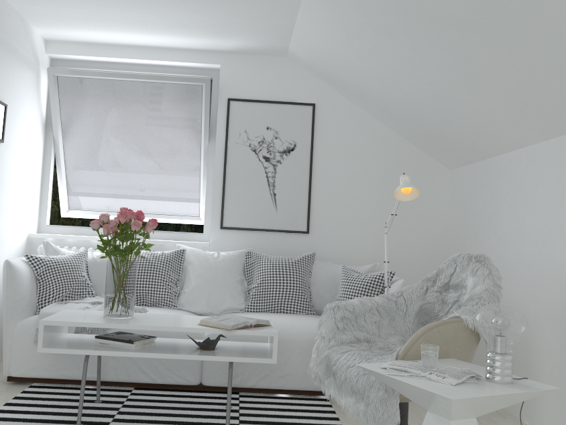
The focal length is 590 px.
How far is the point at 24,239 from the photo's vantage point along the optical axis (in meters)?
4.54

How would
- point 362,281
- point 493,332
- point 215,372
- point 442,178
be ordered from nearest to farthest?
point 493,332 < point 215,372 < point 362,281 < point 442,178

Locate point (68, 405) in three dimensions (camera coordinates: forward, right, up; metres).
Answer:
(3.28, -1.19, -1.07)

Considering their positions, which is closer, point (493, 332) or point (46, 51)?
point (493, 332)

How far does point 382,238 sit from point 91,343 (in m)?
2.58

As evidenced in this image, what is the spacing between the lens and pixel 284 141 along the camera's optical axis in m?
4.86

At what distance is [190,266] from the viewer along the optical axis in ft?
14.2

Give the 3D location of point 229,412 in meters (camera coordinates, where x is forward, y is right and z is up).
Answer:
(3.04, -0.27, -1.02)

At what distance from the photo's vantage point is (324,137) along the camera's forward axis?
193 inches

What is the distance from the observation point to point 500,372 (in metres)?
2.15

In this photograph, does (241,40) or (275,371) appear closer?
(275,371)

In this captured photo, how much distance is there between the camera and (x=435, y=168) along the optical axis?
4955 millimetres

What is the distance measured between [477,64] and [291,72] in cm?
205

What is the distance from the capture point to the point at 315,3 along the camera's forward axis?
3644 mm

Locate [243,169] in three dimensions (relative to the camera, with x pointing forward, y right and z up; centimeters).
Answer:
(483, -33, 35)

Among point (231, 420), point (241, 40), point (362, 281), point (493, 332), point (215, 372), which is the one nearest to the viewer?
point (493, 332)

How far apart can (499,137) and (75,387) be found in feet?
10.1

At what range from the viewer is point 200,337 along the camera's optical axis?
3721mm

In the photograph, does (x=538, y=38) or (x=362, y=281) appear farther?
(x=362, y=281)

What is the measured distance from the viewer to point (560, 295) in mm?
3217

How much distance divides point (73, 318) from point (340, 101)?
111 inches

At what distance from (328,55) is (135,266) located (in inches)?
83.2

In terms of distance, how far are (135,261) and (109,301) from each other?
0.25 metres
